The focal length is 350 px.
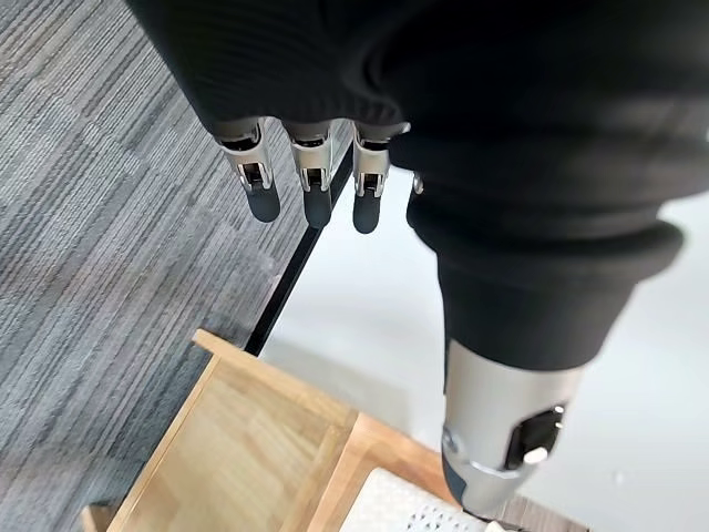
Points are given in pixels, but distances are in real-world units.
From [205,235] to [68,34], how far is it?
0.295m

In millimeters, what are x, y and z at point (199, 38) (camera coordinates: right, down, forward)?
(-29, -45, 63)

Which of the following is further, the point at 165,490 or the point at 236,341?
the point at 236,341

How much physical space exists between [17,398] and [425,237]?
1.961ft

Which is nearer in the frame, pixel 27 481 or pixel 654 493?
pixel 654 493

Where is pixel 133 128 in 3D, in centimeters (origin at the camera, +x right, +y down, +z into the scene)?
(-31.9, -22.4, 48.8)

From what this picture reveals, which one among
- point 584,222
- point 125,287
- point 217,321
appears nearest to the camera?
point 584,222

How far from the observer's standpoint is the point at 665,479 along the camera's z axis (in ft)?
0.905

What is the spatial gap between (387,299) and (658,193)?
0.479m

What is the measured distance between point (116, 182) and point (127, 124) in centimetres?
8.2

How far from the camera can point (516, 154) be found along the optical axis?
50mm

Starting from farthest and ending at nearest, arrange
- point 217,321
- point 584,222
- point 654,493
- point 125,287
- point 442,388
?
point 217,321 → point 125,287 → point 442,388 → point 654,493 → point 584,222

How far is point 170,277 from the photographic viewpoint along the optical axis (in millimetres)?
550

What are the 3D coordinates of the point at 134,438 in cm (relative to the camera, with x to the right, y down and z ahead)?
(-35.2, 23.5, 54.2)

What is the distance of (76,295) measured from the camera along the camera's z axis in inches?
18.45

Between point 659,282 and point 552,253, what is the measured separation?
38.5cm

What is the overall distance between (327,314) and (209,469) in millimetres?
274

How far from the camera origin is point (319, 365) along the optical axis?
54.5 centimetres

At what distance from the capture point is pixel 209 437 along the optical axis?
0.438 m

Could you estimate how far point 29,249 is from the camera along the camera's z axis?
0.429m

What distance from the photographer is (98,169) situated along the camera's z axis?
0.467 meters

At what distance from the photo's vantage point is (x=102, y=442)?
51.2cm

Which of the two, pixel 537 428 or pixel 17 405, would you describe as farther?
pixel 17 405
